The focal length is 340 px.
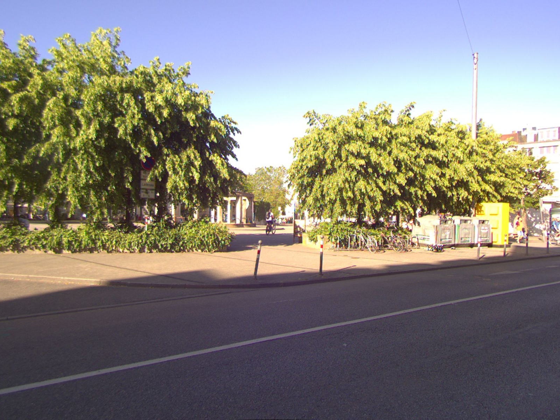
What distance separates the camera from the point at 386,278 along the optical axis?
29.8 ft

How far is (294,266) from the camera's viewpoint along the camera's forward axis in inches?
420

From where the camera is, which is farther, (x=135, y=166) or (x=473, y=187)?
(x=473, y=187)

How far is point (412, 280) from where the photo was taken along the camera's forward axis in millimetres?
8693

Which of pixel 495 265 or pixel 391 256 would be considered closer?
pixel 495 265

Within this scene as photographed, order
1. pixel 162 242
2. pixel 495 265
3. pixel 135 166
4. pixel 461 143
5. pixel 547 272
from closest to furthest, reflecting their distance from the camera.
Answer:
pixel 547 272 → pixel 495 265 → pixel 162 242 → pixel 135 166 → pixel 461 143

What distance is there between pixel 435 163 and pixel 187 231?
13.3 m

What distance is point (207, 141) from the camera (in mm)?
14659

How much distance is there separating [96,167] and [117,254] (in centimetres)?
315

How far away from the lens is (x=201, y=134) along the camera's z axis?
14.2m

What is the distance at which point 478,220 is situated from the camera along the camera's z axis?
62.0ft

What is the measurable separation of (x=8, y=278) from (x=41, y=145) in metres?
4.63

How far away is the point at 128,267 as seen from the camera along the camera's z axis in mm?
9426

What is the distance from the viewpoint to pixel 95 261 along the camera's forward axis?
10372mm

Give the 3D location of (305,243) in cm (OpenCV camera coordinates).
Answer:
(129, 163, 1732)

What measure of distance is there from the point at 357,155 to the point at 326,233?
3.75 m

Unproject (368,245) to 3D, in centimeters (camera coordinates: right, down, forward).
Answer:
(389, 150, 1531)

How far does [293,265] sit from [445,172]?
36.8 feet

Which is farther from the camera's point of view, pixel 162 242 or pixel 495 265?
pixel 162 242

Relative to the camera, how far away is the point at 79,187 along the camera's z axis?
39.7ft

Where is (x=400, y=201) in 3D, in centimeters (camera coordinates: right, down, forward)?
(586, -39, 1683)

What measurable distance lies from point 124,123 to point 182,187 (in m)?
3.07

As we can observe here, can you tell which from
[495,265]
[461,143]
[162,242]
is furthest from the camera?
[461,143]
